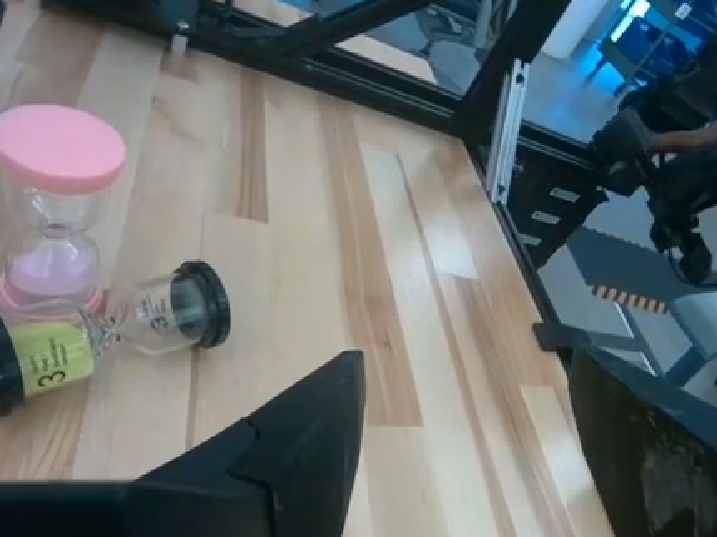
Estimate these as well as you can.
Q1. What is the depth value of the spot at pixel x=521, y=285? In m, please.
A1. About 0.462 metres from the camera.

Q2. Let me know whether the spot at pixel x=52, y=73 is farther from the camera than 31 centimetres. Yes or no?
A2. Yes

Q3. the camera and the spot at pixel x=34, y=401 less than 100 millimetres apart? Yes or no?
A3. No

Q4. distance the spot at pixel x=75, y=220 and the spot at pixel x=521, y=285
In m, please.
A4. Somewhere around 0.344 metres.

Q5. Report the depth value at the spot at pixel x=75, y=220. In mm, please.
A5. It's roughly 243 millimetres from the lens.

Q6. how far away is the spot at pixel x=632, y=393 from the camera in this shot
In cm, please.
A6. Estimated at 7.7 centimetres.

